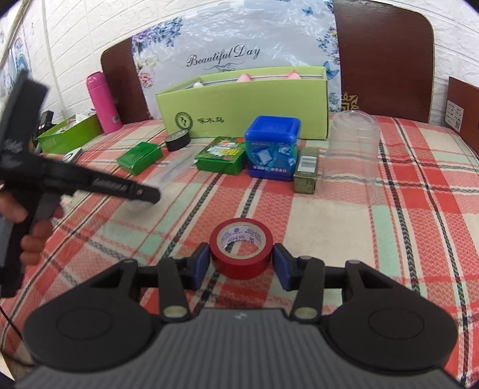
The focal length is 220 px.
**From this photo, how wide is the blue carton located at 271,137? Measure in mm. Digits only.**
54

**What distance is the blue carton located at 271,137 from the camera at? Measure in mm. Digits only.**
216

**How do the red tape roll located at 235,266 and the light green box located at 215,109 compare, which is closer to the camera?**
red tape roll

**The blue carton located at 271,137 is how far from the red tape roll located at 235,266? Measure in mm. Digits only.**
138

